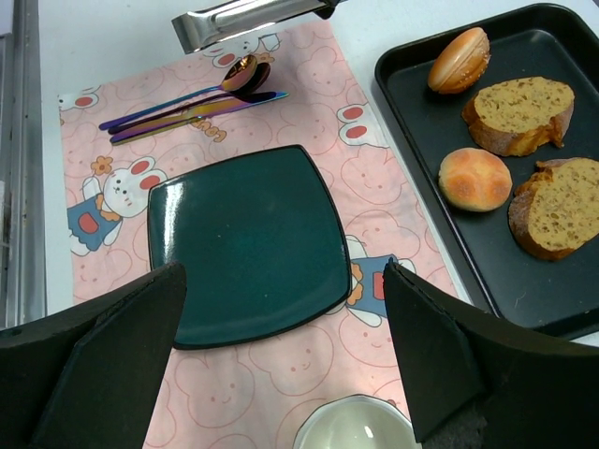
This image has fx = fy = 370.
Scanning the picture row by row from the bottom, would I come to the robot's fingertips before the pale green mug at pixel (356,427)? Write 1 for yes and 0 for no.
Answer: 0.
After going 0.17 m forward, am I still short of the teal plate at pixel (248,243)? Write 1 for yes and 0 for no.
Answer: 0
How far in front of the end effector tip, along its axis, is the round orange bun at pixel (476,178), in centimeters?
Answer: About 16.9 cm.
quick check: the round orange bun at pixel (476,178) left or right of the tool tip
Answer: Right.
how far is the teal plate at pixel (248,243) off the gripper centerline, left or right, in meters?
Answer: 0.044 m to the left.
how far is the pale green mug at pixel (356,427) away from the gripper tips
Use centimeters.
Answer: About 12.6 cm.
